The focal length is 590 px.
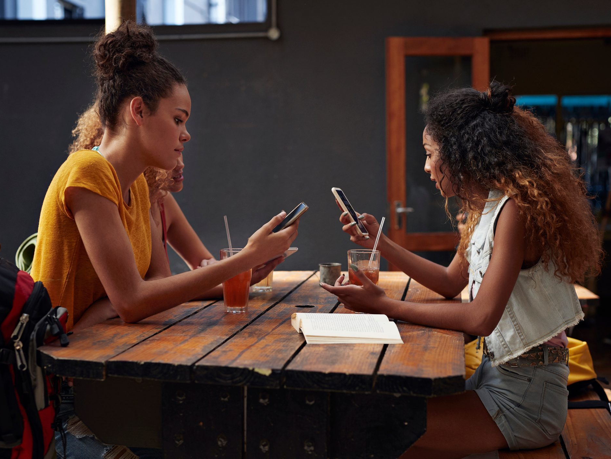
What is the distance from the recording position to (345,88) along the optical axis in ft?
14.1

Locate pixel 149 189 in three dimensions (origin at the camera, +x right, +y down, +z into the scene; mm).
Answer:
(-590, -151, 2247)

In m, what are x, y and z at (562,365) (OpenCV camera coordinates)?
(0.67, 0.35, 1.56)

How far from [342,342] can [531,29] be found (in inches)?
140

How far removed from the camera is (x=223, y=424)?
125 cm

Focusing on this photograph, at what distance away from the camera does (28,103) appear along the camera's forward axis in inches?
177

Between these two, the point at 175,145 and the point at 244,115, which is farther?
the point at 244,115

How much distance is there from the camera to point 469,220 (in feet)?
6.03

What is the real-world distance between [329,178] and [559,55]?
4014mm

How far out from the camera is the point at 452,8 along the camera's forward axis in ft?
13.8

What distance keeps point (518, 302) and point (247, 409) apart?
766mm

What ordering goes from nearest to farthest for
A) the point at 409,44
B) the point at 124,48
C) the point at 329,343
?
the point at 329,343 → the point at 124,48 → the point at 409,44

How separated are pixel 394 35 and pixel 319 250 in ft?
5.37

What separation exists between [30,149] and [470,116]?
3.81 m

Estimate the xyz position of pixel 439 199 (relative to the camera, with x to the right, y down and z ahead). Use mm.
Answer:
(965, -214, 4298)

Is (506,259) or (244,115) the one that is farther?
(244,115)

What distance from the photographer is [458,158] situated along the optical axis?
1.68 m

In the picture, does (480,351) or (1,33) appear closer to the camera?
(480,351)

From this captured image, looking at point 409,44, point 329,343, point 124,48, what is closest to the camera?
point 329,343

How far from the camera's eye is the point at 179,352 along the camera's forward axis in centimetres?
128

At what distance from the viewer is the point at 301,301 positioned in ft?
6.40

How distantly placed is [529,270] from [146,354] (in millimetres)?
977

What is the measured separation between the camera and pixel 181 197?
446 cm
